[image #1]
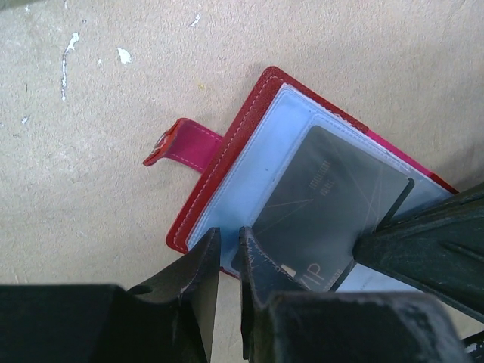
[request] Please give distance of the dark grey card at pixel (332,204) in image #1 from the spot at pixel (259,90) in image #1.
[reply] Roughly 6.9 cm
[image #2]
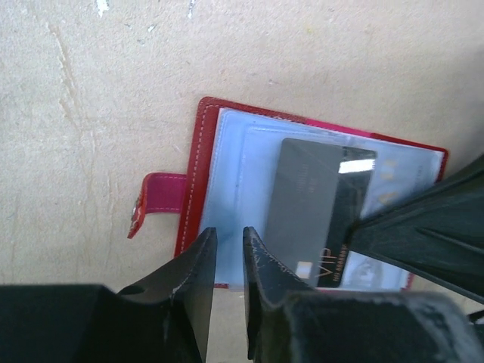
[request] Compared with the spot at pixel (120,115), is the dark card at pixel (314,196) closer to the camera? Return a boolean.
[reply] False
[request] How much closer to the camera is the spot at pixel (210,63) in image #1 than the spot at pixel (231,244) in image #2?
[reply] 2.3 cm
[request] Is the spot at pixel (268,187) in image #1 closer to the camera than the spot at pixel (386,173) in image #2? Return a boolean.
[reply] True
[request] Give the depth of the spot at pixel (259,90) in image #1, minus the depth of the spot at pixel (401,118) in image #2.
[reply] -3.3 cm
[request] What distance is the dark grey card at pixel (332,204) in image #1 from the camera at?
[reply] Roughly 15.1 cm
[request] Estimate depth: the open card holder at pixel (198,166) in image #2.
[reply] Roughly 15.3 cm
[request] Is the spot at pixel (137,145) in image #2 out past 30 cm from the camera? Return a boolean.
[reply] False
